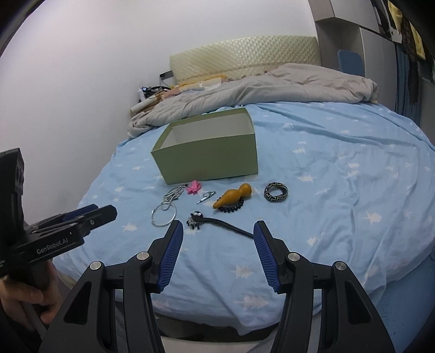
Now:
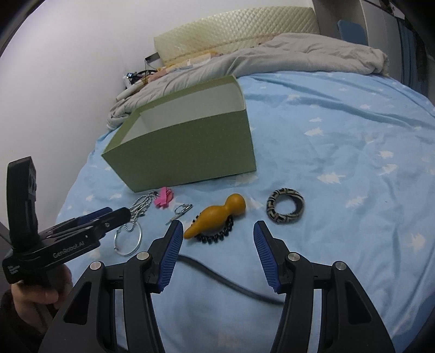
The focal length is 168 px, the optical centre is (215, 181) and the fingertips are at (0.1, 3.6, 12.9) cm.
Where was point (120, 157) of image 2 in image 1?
[160, 158]
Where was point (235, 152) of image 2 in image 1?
[245, 160]
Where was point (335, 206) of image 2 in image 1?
[308, 193]
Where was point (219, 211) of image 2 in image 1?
[235, 192]
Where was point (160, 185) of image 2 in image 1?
[190, 179]
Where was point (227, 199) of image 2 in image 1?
[240, 186]
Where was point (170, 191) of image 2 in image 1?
[199, 183]
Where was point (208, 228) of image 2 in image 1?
[228, 203]
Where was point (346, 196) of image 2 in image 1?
[317, 188]
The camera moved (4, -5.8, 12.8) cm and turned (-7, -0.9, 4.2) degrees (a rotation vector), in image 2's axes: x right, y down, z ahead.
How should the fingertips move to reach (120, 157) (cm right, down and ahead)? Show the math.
In image 1: (160, 158)
Lens distortion: too large to triangulate
Depth ≈ 24.0 cm
Right of the camera ≈ -15.6 cm
Down from the camera ≈ -3.9 cm
From the fingertips = (right, down, depth) - fingertips = (-15.6, -3.9, 24.0) - (0.1, 3.6, 12.9) = (-15.7, -7.5, 11.1) cm
Would the fingertips close on that exact spot? no
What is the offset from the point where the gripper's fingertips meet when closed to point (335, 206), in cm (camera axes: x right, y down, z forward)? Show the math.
In image 1: (308, 193)
Lens distortion: too large to triangulate
Depth ≈ 17.4 cm
Right of the camera ≈ 15.4 cm
Down from the camera ≈ 3.2 cm
From the fingertips = (right, down, depth) - fingertips = (15.4, 3.2, 17.4) - (0.1, 3.6, 12.9) = (15.3, -0.4, 4.5) cm
Would the fingertips close on that exact spot? no
